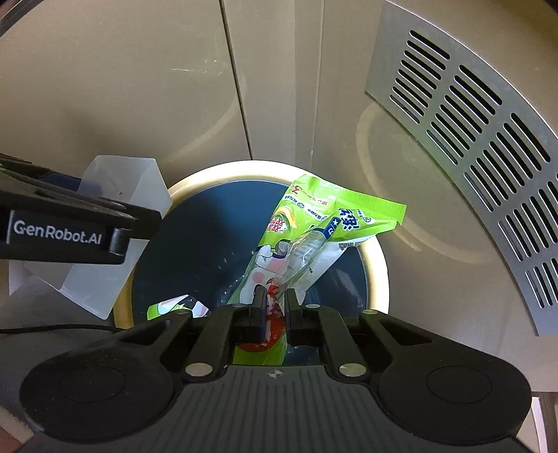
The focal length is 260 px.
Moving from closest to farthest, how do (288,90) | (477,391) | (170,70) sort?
(477,391)
(170,70)
(288,90)

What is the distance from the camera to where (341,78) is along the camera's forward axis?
7.89 inches

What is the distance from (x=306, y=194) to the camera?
0.19m

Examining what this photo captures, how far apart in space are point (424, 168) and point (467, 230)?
0.183 ft

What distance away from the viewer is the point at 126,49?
0.429 ft

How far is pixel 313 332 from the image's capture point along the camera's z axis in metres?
0.09

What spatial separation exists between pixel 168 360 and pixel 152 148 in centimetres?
22.5

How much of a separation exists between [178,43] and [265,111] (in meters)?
0.13

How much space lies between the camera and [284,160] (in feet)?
1.20

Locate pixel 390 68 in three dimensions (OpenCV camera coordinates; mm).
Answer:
(78, -116, 144)

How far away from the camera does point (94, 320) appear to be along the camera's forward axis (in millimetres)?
227

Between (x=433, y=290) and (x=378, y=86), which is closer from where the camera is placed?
(x=378, y=86)

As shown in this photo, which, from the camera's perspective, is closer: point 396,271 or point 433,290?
point 433,290

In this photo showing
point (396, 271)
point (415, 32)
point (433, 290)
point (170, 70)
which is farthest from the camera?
point (396, 271)

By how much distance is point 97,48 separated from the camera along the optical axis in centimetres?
11.5

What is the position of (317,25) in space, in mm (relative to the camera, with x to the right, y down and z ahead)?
(35, -186, 178)

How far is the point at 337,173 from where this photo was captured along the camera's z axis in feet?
1.01

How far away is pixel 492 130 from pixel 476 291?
13.0 cm

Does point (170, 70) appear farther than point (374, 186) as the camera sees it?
No

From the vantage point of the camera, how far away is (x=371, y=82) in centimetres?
17.1

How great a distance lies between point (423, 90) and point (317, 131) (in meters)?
0.18

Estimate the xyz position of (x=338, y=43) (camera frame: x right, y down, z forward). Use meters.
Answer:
(0.050, -0.161, 0.174)

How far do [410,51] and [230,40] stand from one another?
14.3 centimetres
